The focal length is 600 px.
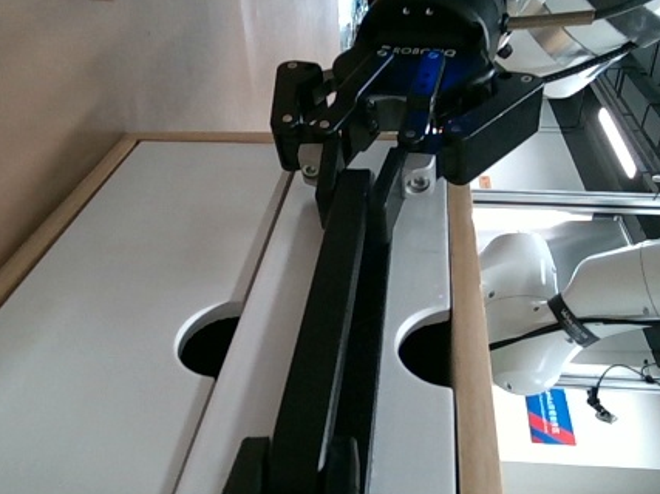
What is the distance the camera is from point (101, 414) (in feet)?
0.658

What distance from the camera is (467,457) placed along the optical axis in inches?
6.87

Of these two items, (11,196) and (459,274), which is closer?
(459,274)

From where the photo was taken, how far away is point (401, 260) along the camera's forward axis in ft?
0.834

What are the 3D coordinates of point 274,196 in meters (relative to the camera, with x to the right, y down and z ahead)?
(-0.028, -0.025, 0.305)

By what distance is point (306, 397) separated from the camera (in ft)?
0.516

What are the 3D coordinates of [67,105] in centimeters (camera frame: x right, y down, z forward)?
(-13.6, -7.3, 31.1)

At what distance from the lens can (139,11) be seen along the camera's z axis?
0.389 metres

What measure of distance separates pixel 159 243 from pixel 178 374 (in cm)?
8.6

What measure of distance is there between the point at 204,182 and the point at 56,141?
76 millimetres

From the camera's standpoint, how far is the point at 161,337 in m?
0.230

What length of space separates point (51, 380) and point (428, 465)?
0.136 metres

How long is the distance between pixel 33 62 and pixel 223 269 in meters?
0.136

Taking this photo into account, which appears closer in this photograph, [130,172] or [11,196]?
[11,196]

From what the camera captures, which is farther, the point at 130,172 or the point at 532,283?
the point at 532,283

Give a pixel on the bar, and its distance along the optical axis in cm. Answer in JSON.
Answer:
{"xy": [340, 284], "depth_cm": 19.6}

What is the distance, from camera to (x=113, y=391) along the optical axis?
0.684 feet

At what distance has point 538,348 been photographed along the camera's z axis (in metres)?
0.838
